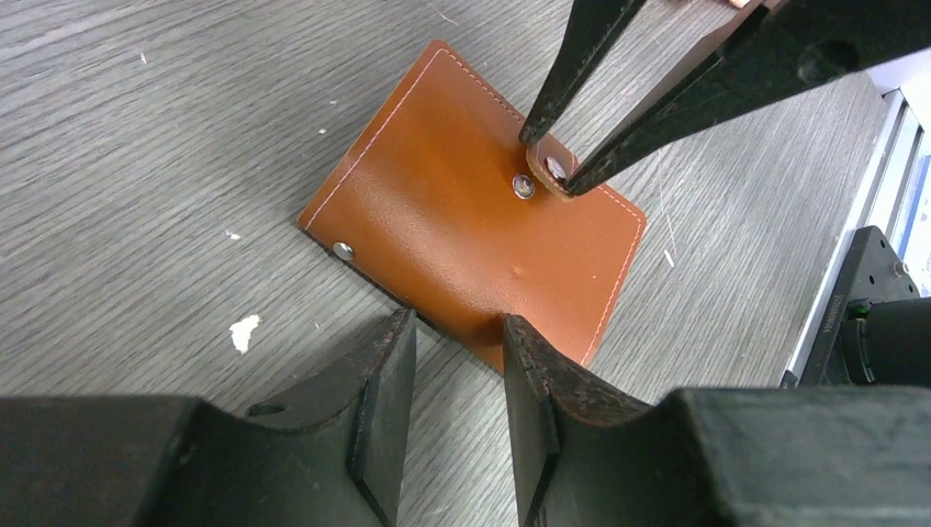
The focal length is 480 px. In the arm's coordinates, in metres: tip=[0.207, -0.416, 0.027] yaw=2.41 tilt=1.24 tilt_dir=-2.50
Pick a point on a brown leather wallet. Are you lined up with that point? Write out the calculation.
Brown leather wallet: pixel (480, 253)
Going straight down, the gripper lands at: (457, 323)
Gap right in the image ≈ 0.005 m
Gap up in the image ≈ 0.022 m
Image right, in the arm's axes = (cos(yaw), sin(yaw)) = (cos(2.41), sin(2.41)) = (-0.744, 0.668)
Image up, in the arm's axes = (-sin(yaw), cos(yaw)) = (-0.668, -0.744)
Move = gap right · image right + gap up · image up = 0.005 · (-0.744, 0.668) + 0.022 · (-0.668, -0.744) = (-0.018, -0.013) m
Target = tip + move = (0.207, -0.416) + (-0.018, -0.013) = (0.189, -0.429) m
Distance to move = √((-0.018)² + (-0.013)²) = 0.022 m
Lined up (within 0.02 m)? 0.022 ≥ 0.02, so no
